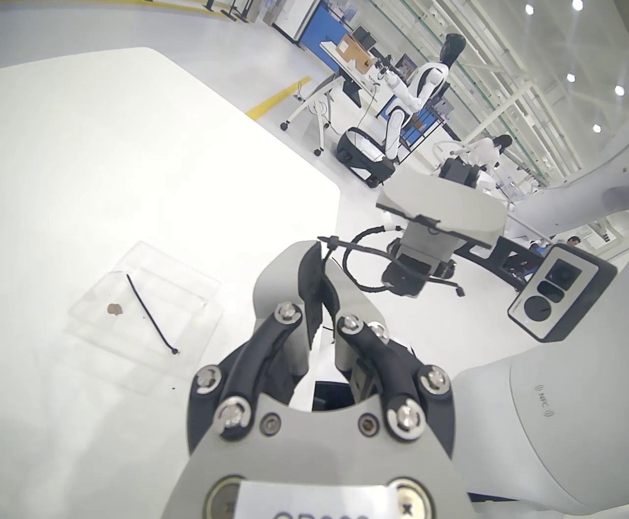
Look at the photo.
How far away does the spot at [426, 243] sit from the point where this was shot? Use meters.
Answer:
About 0.159 meters
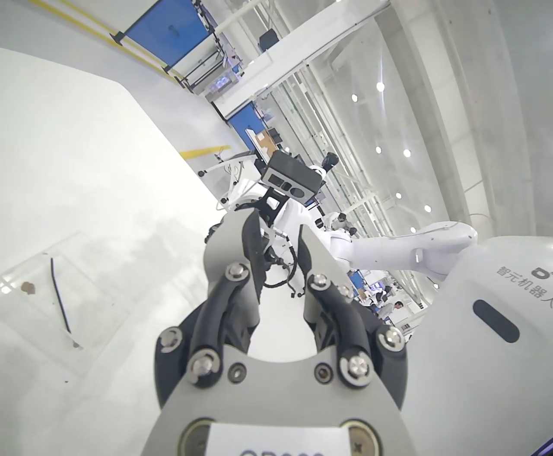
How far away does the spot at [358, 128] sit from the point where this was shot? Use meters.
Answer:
About 5.492 meters
